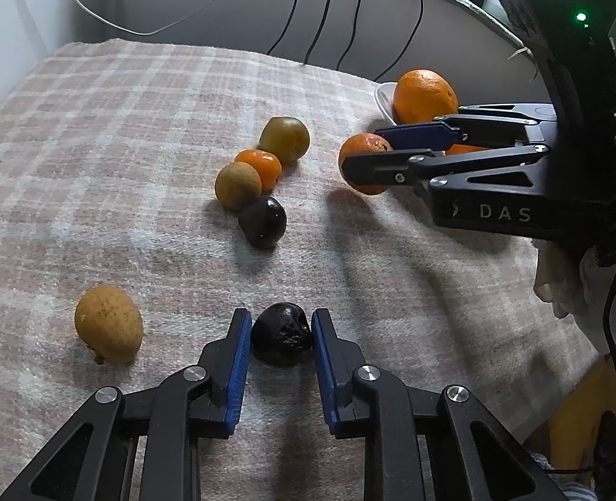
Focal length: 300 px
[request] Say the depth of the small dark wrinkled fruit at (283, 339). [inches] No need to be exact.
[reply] ~4 in
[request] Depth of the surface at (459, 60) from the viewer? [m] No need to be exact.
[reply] ~0.43 m
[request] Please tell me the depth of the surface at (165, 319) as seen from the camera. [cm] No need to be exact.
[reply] ~11 cm
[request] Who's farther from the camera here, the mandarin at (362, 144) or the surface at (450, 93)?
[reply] the surface at (450, 93)
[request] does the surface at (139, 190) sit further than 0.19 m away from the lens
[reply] no
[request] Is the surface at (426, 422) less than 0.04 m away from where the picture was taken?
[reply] no
